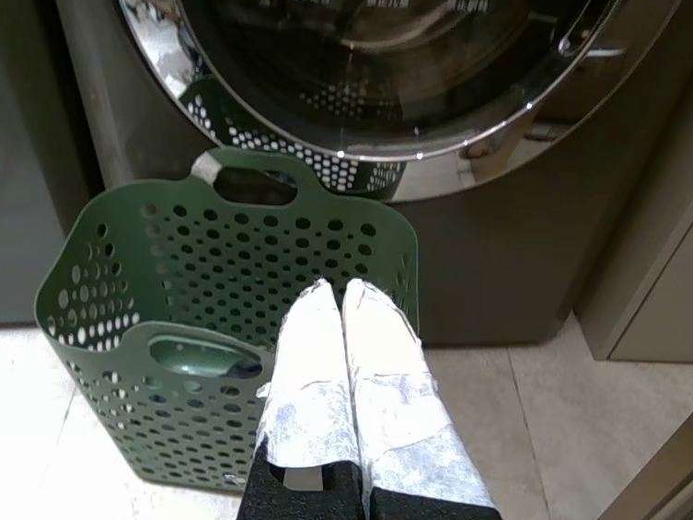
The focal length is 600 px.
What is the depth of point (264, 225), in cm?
72.2
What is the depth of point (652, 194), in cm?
75.0
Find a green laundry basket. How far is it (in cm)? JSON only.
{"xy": [183, 268], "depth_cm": 78.8}
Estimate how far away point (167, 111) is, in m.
0.65
